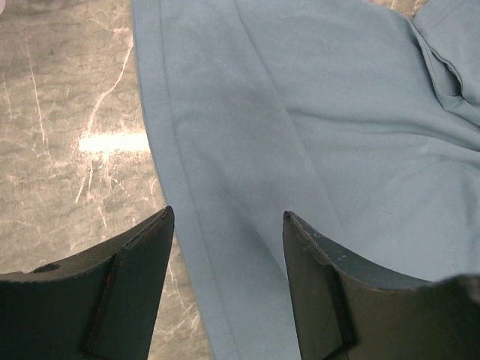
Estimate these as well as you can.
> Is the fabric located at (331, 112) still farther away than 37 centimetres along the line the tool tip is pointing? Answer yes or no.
no
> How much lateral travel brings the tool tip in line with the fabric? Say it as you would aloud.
right ten centimetres
